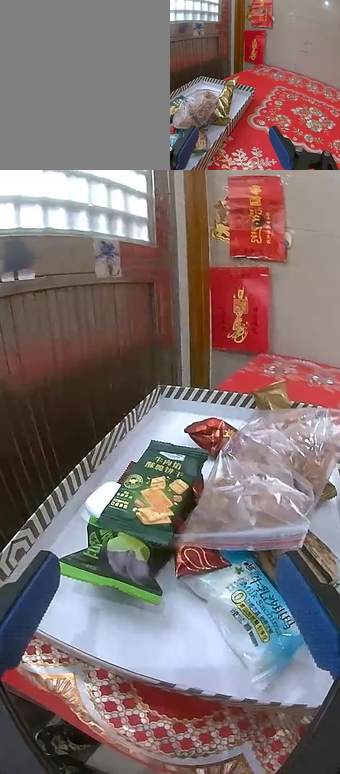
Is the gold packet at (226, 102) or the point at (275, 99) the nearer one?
The gold packet at (226, 102).

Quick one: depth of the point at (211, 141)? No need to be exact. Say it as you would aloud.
Eighteen centimetres.

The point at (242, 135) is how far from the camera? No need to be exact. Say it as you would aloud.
Twenty-two centimetres.

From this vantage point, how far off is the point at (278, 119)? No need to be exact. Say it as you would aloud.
Twenty-eight centimetres.

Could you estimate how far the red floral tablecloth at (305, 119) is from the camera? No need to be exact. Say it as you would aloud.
Twenty-nine centimetres.

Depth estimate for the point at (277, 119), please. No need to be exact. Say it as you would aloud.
Twenty-eight centimetres.

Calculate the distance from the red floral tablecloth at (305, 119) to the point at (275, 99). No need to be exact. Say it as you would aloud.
Twelve centimetres.

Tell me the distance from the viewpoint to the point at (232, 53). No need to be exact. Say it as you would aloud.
Seventy-eight centimetres.

